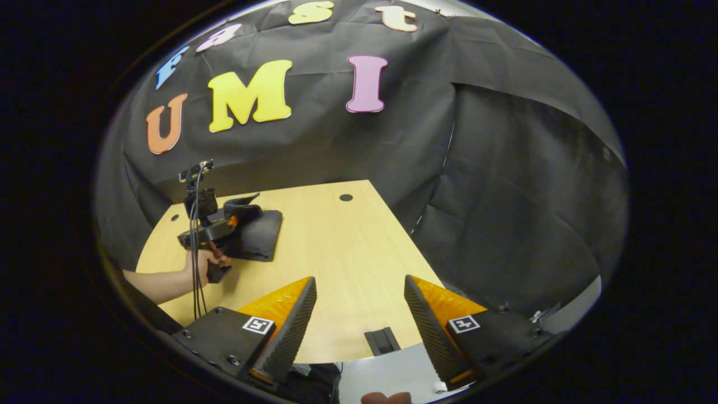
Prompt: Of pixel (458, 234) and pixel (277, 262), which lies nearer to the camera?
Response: pixel (277, 262)

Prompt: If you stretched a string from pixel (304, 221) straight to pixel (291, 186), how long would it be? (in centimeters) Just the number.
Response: 26.4

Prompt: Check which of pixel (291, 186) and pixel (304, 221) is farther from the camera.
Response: pixel (291, 186)

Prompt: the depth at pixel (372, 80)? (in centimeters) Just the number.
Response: 56.1

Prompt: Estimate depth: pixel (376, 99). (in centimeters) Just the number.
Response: 62.0

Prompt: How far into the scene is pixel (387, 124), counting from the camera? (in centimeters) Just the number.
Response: 70.6

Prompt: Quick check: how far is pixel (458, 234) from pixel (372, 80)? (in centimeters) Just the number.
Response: 97.4

